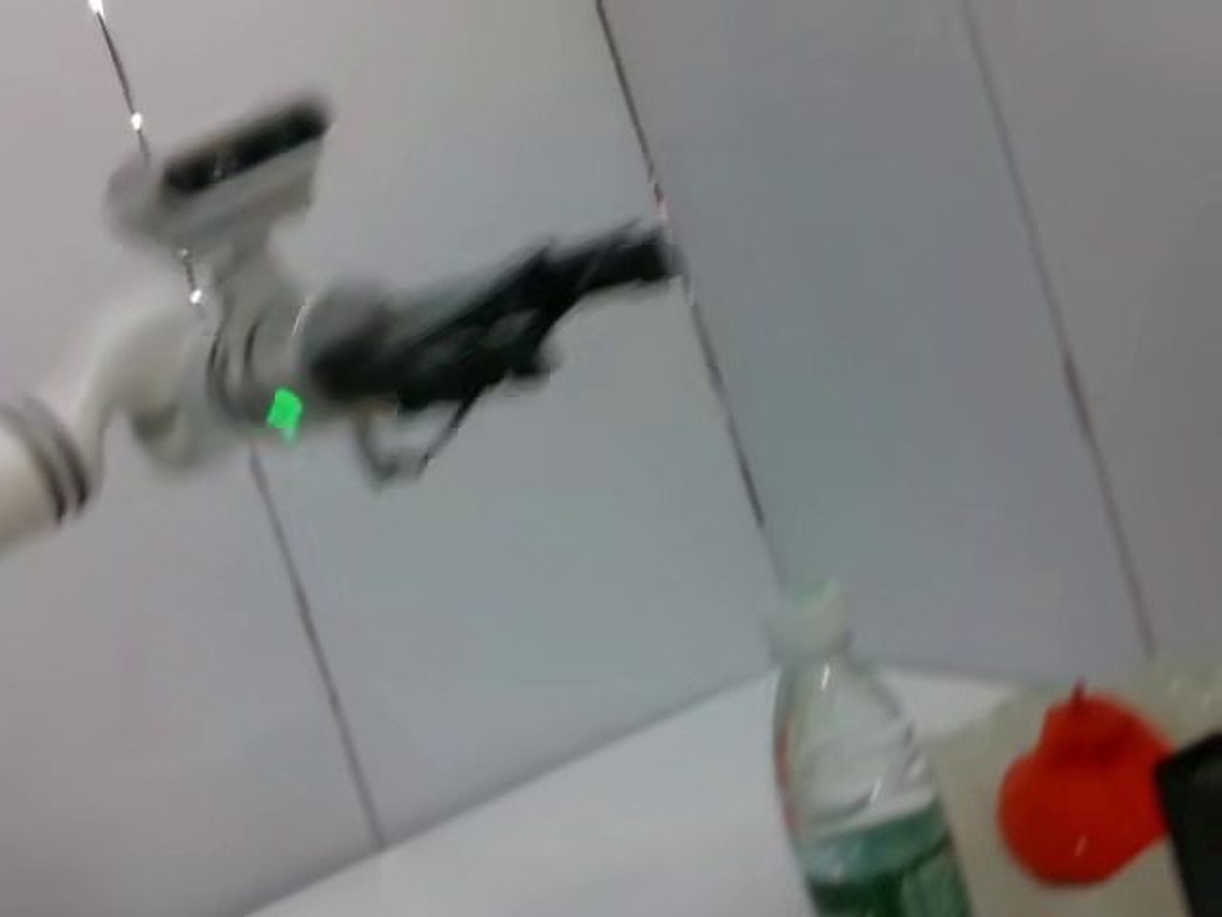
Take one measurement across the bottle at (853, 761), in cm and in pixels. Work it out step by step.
Real size ≈ 5.4 cm
Opposite edges: (777, 783), (915, 744)
Size in pixels = √((915 - 777)² + (783 - 744)²) = 143 px
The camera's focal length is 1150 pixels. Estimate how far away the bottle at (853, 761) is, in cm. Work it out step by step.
Distance = focal length · real size / size in pixels = 1150 · 5.4 / 143 = 43.4 cm
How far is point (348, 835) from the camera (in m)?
0.93
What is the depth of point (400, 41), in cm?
99.4
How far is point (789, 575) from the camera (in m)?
1.07
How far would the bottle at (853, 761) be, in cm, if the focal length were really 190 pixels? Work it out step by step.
Distance = focal length · real size / size in pixels = 190 · 5.4 / 143 = 7.2 cm
